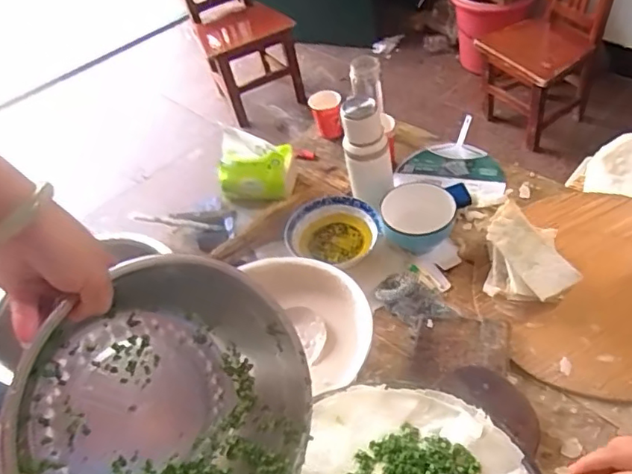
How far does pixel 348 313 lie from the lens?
0.879m

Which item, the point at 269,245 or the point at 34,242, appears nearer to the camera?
the point at 34,242

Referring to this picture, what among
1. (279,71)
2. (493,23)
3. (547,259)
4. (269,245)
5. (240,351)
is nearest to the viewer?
(240,351)

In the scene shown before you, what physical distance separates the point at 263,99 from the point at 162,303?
200.5 cm

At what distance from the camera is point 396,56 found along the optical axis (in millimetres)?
2539

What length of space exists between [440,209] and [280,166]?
353 mm

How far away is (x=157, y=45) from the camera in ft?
8.260

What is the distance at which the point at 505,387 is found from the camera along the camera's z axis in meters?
0.763

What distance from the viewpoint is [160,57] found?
2532 mm

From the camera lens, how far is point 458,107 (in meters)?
2.233

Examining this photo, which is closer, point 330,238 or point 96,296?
point 96,296

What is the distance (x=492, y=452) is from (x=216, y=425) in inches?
11.86

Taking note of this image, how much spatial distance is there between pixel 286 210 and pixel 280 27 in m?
1.333

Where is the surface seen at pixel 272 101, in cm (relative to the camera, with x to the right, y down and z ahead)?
(-16.0, -56.4, 244.1)

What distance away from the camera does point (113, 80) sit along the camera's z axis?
2.457 meters

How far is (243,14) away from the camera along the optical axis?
7.666 feet

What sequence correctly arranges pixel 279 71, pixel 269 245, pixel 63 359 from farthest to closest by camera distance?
pixel 279 71
pixel 269 245
pixel 63 359

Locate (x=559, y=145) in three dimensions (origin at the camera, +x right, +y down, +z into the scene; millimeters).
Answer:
(965, -361, 2058)

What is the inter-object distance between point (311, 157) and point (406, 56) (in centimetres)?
143.1

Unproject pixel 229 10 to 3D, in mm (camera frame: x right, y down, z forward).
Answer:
(-319, -891, 2375)

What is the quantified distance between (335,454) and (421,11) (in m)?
2.556

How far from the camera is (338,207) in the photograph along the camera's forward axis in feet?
3.547

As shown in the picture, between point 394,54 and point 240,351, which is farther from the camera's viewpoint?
point 394,54
